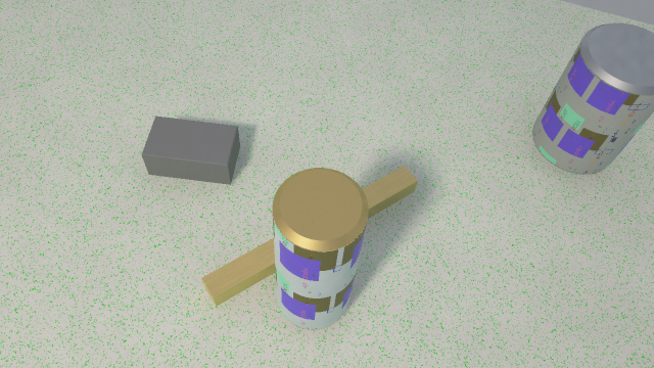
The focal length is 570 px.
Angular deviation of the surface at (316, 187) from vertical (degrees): 90
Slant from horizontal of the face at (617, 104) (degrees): 90
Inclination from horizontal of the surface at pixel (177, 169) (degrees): 90
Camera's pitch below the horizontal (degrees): 57
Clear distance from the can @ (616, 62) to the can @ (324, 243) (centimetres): 21.4
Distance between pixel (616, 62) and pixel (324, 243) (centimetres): 27.2
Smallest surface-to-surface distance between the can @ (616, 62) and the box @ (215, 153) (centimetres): 26.0
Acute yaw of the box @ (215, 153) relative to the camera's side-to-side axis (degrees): 7
